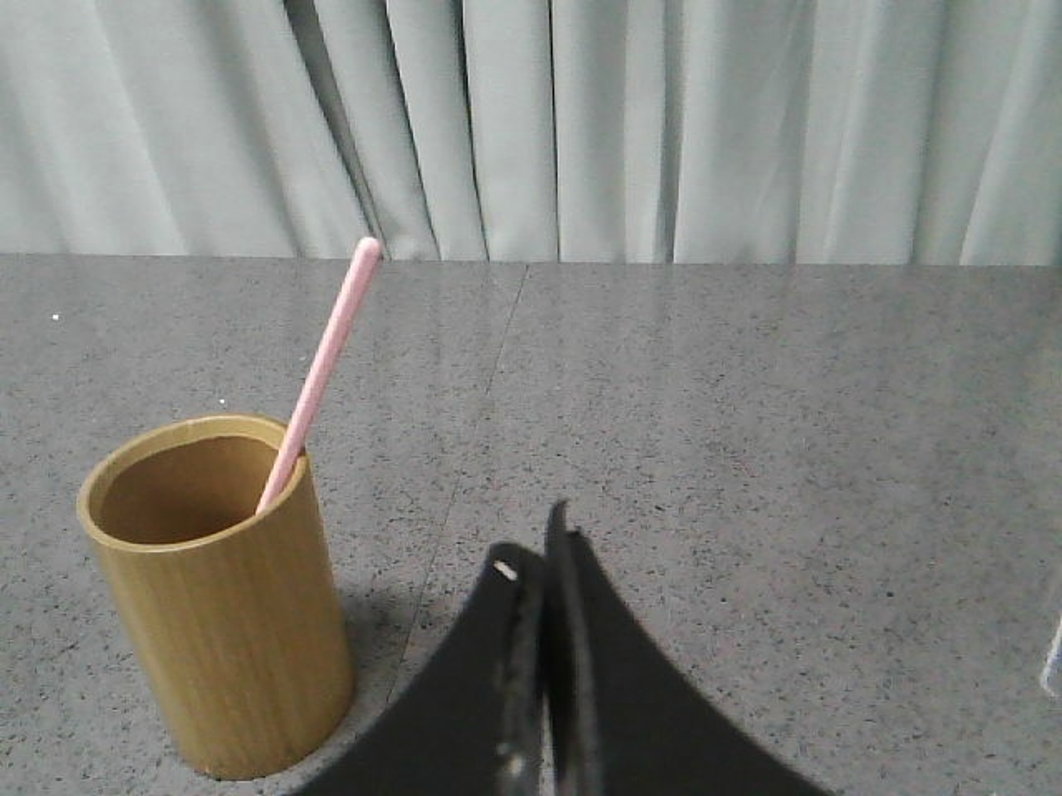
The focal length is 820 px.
Question: Compute the real length of the tan bamboo holder. (Unit: millimetres) Roughly is fine.
Answer: 149

Question: what's the real distance the pale pink chopstick seen at x=319, y=375 to the tan bamboo holder seen at x=221, y=622
(Unit: millimetres) Roughly is fine.
Answer: 94

Question: What distance separates the tan bamboo holder from the camera? (Unit: millimetres) Roughly is fine.
Answer: 294

Question: how far away is the pale pink chopstick from the camera in this shot
(Unit: millimetres) Roughly is fine.
Answer: 302

